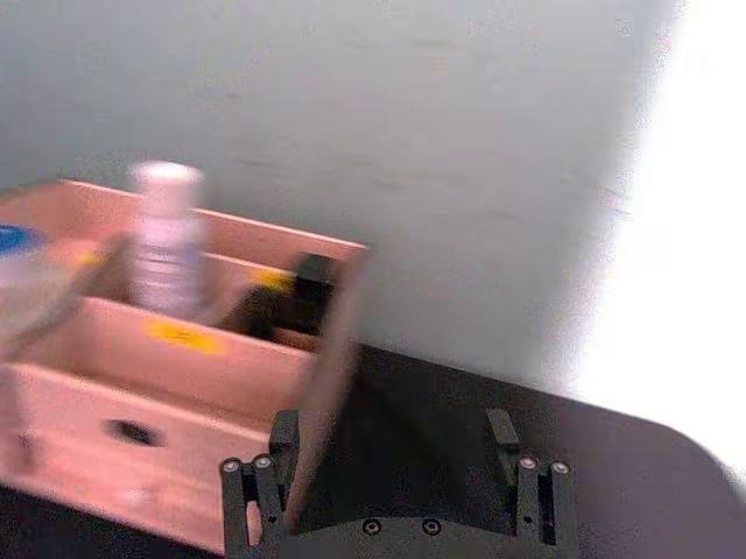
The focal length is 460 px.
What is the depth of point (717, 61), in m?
0.327
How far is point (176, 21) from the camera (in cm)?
40.4
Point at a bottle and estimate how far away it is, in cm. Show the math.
Pixel: (167, 273)
Opposite edges: (133, 240), (204, 240)
Span in pixels = 204 - 133 = 71 px
Actual span ≈ 4.2 cm
Depth = focal length × actual span / span in pixels = 460 × 4.2 / 71 = 27.2 cm
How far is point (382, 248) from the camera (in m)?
0.448
